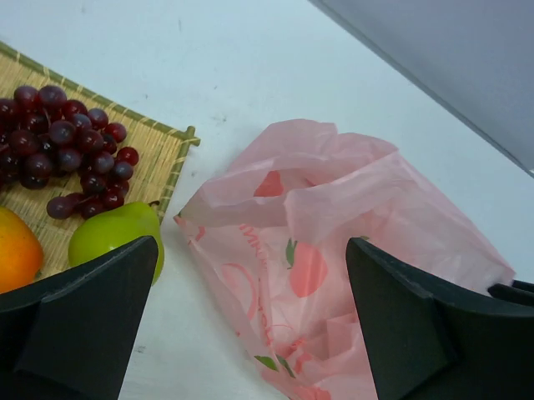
How far is the green fruit at (113, 237) beyond where the jaws currently end, along the gripper axis? A rough figure will do. Answer in a sentence.

The fingertips would come level with the green fruit at (113, 237) after a forward move of 6 centimeters.

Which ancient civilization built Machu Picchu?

Machu Picchu was built by the Inca.

Is the orange fruit at (15, 250) sitting left or right of the fingertips? Answer in a sentence.

Relative to my fingers, the orange fruit at (15, 250) is on my left.

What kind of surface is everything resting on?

A plain white surface

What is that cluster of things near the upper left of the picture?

It is a bunch of dark red grapes.

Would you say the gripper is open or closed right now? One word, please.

Open

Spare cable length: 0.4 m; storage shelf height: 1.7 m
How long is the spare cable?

The spare cable is 0.4 m long.

The green fruit at (113, 237), left or right of the fingertips, and how much? A rough figure will do. Answer in a sentence.

The side-to-side move that centers the gripper on the green fruit at (113, 237) is 11 centimeters left.

